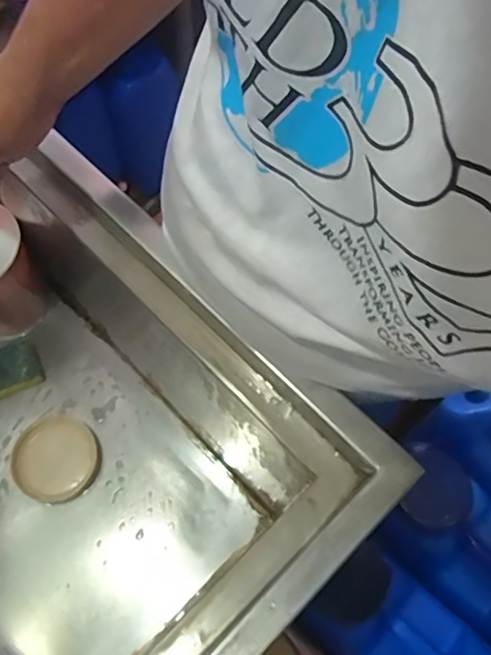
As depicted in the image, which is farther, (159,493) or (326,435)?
(159,493)

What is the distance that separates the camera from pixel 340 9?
0.747ft

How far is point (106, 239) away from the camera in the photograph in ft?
1.68

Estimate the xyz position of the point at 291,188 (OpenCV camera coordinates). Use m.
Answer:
(0.025, -0.077, 0.309)

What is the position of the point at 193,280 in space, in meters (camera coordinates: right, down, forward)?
(-0.042, -0.038, 0.450)

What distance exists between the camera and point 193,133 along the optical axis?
1.200 ft

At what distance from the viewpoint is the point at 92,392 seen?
2.766 feet

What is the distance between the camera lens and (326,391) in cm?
42.6

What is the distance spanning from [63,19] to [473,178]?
318 mm

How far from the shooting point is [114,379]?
85.4 cm

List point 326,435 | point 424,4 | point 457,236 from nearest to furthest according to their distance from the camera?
point 424,4, point 457,236, point 326,435

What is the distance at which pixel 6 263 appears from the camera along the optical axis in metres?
0.73

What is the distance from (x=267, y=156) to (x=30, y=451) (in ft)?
2.11

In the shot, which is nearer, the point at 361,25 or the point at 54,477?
the point at 361,25

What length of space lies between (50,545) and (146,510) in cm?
13.7

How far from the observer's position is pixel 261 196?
1.077ft

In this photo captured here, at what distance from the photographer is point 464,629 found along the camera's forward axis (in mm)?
809

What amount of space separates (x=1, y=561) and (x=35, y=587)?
65 mm

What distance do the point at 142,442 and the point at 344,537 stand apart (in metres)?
0.49

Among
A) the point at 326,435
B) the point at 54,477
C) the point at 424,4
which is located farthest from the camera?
the point at 54,477

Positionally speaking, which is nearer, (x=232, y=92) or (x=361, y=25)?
(x=361, y=25)

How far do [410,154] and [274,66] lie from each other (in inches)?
3.38

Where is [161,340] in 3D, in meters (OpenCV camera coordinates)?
(-0.134, 0.021, 0.888)
